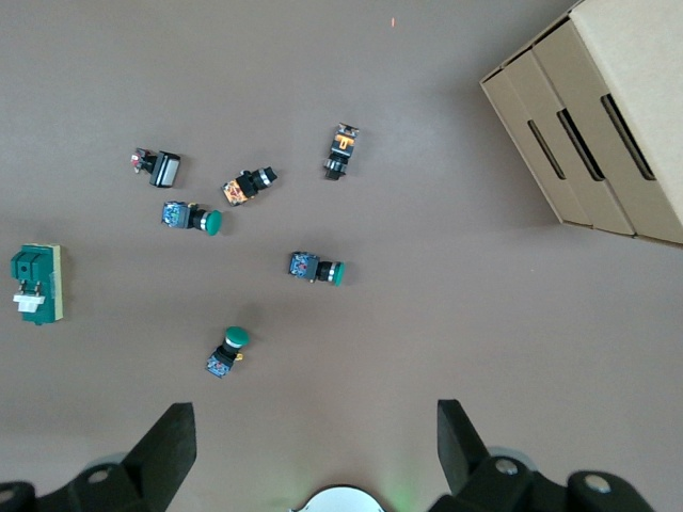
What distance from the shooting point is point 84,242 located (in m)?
0.637

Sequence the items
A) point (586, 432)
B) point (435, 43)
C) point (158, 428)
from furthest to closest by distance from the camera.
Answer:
1. point (586, 432)
2. point (435, 43)
3. point (158, 428)

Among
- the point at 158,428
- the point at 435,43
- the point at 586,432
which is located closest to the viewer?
the point at 158,428

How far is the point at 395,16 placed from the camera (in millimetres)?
567

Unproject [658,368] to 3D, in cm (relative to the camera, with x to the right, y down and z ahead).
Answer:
(50.5, 17.8, 65.6)

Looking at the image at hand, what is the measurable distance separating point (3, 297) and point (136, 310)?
21.5cm

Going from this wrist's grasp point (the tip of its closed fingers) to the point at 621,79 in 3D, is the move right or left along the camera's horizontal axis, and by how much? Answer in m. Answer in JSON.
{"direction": "right", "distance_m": 0.243}

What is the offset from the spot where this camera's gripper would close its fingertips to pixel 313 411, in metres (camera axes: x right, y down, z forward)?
(-0.040, 0.195, 0.520)

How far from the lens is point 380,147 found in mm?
601

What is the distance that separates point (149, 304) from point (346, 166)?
37.8 cm

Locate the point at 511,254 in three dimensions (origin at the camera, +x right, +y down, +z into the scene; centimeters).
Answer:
(25.5, -0.5, 62.7)

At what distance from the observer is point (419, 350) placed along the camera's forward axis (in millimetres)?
659

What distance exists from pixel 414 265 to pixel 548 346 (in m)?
0.253

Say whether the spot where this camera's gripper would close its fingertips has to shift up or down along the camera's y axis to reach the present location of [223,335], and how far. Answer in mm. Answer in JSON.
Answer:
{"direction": "down", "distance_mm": 65}

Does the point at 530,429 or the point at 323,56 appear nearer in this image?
the point at 323,56

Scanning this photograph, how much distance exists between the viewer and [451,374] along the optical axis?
0.666 m

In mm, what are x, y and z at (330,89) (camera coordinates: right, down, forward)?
(-20, -241, 587)

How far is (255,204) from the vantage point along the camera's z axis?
0.620 metres

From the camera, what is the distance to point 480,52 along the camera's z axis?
573 millimetres

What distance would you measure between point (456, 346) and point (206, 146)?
490mm

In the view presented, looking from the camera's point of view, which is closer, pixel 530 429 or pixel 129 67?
pixel 129 67

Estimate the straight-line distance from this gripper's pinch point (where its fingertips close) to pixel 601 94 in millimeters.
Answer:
368

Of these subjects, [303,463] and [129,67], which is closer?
[129,67]

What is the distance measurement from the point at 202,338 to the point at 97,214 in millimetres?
249

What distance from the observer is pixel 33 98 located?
0.598m

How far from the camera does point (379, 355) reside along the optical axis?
66.3 cm

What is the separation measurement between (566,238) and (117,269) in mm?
692
